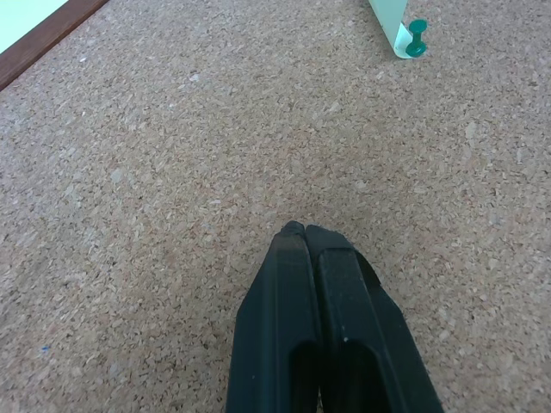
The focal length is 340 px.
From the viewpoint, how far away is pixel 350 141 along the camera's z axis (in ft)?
0.402

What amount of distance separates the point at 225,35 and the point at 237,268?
112 millimetres

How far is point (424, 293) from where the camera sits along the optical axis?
96 mm

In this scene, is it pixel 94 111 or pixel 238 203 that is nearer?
pixel 238 203

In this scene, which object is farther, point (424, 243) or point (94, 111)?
point (94, 111)

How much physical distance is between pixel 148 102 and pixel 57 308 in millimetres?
85

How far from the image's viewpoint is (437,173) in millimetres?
114

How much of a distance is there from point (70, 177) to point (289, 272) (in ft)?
0.326

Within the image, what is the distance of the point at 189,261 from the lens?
106 mm

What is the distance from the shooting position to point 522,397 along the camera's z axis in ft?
0.271

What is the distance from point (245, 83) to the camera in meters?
0.140

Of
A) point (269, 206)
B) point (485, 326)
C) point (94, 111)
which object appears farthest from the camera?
point (94, 111)

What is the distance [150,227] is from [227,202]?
27 millimetres

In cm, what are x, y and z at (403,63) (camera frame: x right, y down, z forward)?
(5.2, -6.0, 13.9)

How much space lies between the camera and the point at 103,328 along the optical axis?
9.9 centimetres

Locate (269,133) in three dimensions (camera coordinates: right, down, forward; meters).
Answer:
(-0.002, -0.028, 0.127)

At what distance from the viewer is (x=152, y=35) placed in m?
0.161

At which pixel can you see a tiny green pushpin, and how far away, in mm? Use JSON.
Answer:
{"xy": [415, 39], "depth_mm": 136}
